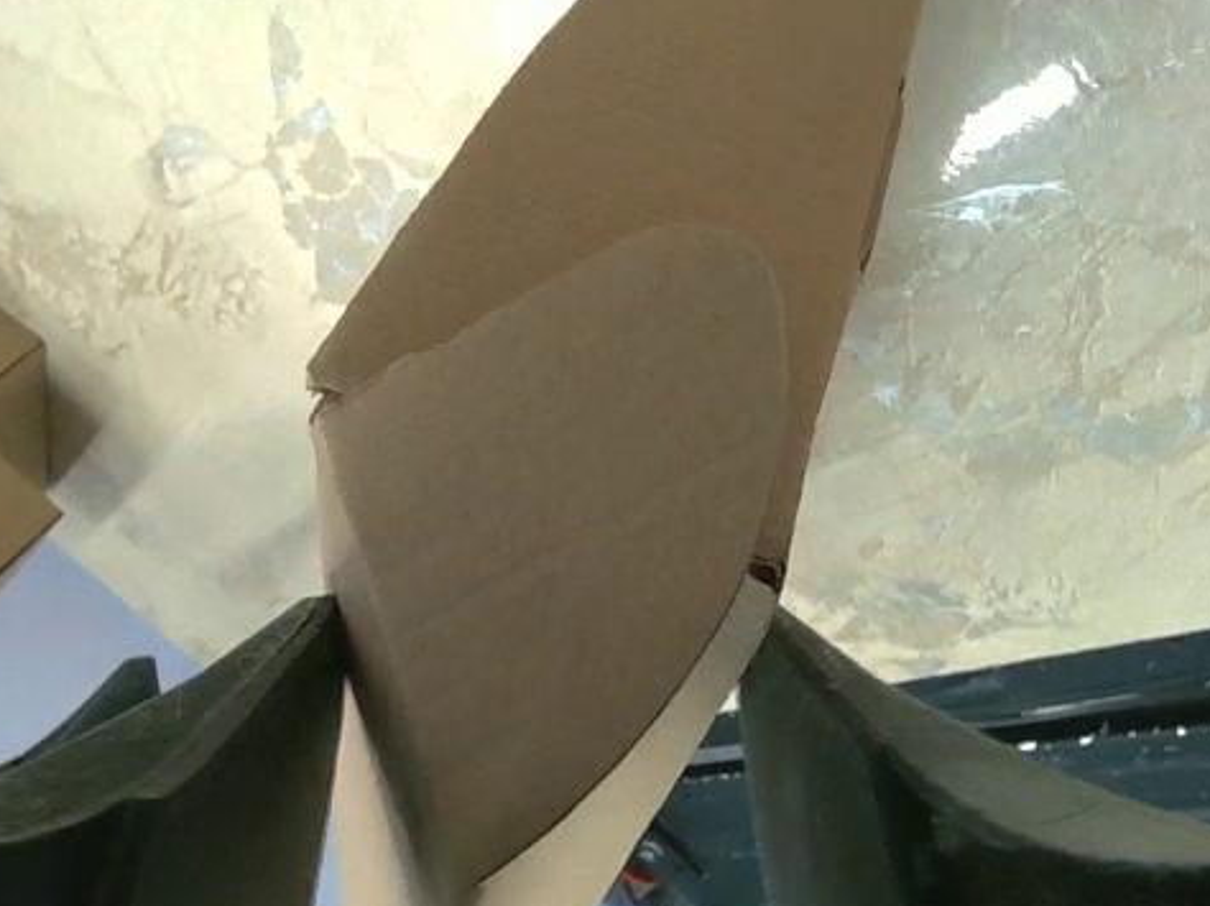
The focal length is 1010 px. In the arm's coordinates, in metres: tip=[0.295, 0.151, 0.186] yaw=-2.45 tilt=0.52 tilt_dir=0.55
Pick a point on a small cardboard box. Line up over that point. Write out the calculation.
Small cardboard box: pixel (573, 373)
Spot straight below the gripper: (541, 610)
Offset right in the picture ≈ -0.004 m
Offset up in the picture ≈ 0.033 m
Picture right, in the arm's axes = (cos(yaw), sin(yaw)) = (cos(-2.45), sin(-2.45)) = (-0.770, -0.638)
Picture up, in the arm's axes = (-sin(yaw), cos(yaw)) = (0.638, -0.770)
Move = offset right × picture right + offset up × picture up = -0.004 × (-0.770, -0.638) + 0.033 × (0.638, -0.770) = (0.024, -0.023) m
New position = tip + move = (0.295, 0.151) + (0.024, -0.023) = (0.319, 0.128) m
Distance to move = √(0.024² + (-0.023)²) = 0.033 m
Lined up before moving (within 0.02 m)? 0.033 ≥ 0.02, so no
